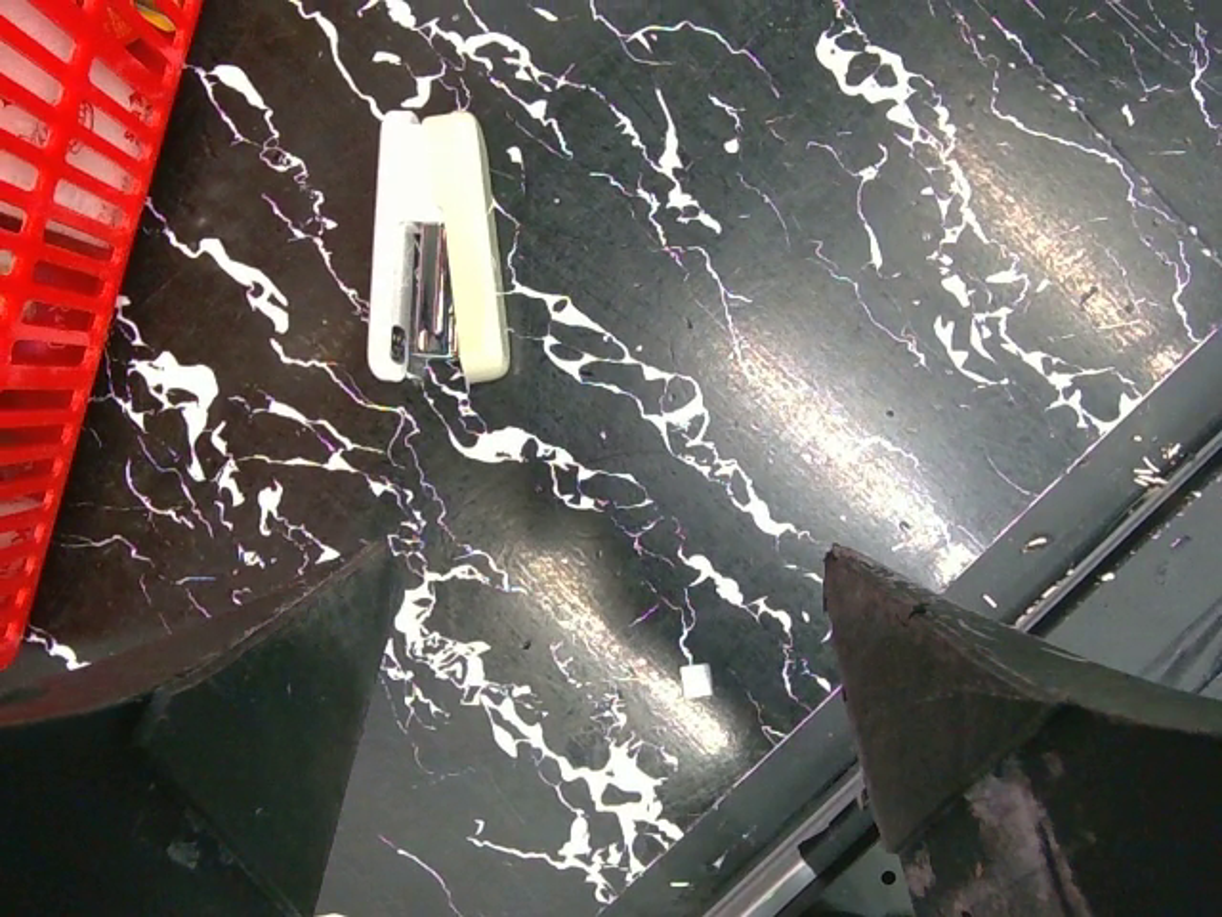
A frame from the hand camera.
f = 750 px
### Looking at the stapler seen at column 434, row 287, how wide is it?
4.8 cm.

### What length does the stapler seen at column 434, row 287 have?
9.3 cm.

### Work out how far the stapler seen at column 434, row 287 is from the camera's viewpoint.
29.1 cm.

